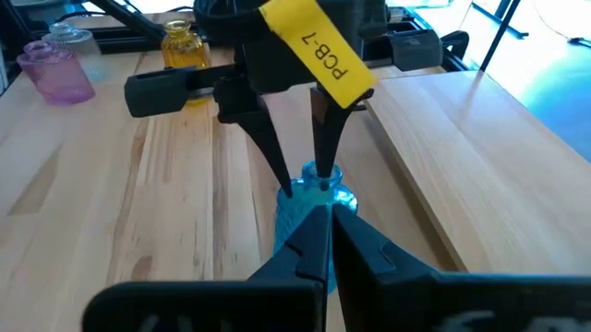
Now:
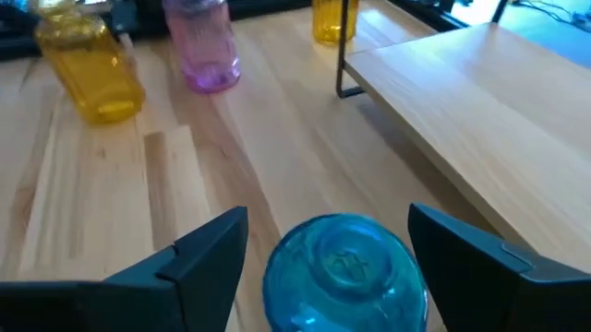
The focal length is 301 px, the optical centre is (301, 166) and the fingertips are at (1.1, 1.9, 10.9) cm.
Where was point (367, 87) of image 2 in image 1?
[368, 106]
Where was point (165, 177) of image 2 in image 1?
[223, 145]
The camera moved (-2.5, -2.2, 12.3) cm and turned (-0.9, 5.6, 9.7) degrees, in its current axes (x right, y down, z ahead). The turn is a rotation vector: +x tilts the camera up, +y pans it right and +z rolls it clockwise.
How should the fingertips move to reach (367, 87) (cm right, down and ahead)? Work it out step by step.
In image 1: (368, 106)
Lens distortion: small
Corrected for the turn = (368, 106) rotated by (0.9, -5.6, -9.7) degrees = (327, 94)
Parallax in x = 327 - 367 = -40 px
Pixels from centre = 327 - 301 = 26 px
Depth = (focal length · move right - pixels from centre · move ahead) / parallax = (301 · (-2.5) - 26 · 12.3) / (-40) = (-752.5 - 319.8) / (-40) = -1072.3 / (-40) = 26.8 cm
Right of the camera = (x - centre x) · depth / focal length = (367 - 301) · 26.8 / 301 = 5.9 cm
Down from the camera = (y - centre y) · depth / focal length = (87 - 166) · 26.8 / 301 = -7.0 cm
Offset = (right, down, depth) - fingertips = (5.9, -7.0, 26.8) - (1.1, 1.9, 10.9) = (4.8, -8.9, 15.9) cm
If I closed now, would that point be between the fingertips? no
